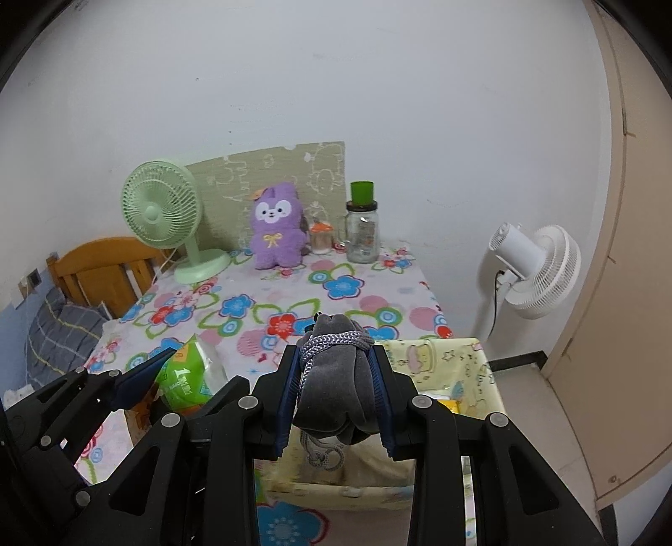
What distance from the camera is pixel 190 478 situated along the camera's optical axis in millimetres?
54

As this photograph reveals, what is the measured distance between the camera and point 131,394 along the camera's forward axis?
96 millimetres

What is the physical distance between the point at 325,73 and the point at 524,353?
4.787 feet

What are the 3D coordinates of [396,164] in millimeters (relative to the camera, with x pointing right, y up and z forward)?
(165, 325, 610)

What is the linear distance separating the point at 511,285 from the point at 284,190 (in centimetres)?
67.8

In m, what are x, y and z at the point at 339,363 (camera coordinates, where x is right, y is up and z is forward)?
(0.002, -0.030, 0.098)

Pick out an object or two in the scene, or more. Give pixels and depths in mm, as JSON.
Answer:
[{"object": "grey velvet drawstring pouch", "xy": [331, 385], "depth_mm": 92}, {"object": "pale yellow fabric basket", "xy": [474, 364], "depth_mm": 227}]

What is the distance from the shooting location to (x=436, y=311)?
0.441 meters

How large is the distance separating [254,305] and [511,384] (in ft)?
4.174

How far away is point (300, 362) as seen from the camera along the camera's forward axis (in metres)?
0.108

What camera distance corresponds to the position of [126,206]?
0.434 meters

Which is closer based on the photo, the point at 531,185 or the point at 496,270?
the point at 531,185

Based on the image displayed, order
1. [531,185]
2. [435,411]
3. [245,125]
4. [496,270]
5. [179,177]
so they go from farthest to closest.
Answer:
[496,270] > [531,185] > [245,125] > [179,177] > [435,411]

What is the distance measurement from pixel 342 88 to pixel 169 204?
491 mm

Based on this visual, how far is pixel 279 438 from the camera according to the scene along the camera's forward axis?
70mm

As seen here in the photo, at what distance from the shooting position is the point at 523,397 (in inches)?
37.15

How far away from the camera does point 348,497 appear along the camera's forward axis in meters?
0.130

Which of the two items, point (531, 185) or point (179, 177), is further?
point (531, 185)
